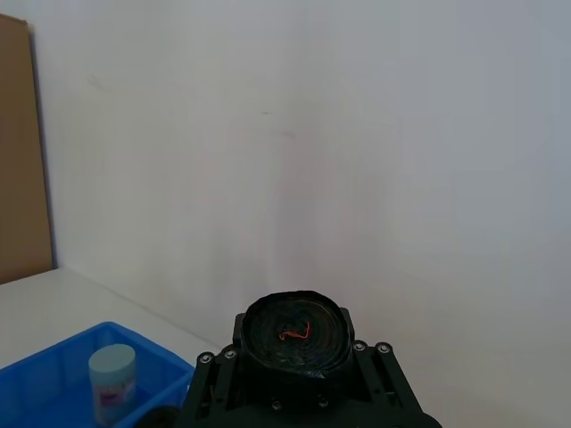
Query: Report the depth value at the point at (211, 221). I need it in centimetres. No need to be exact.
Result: 52 cm.
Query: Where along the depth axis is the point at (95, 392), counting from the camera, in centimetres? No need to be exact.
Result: 39 cm.
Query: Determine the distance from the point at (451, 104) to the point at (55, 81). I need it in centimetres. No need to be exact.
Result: 69 cm.
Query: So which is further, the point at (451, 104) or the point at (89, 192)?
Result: The point at (89, 192).
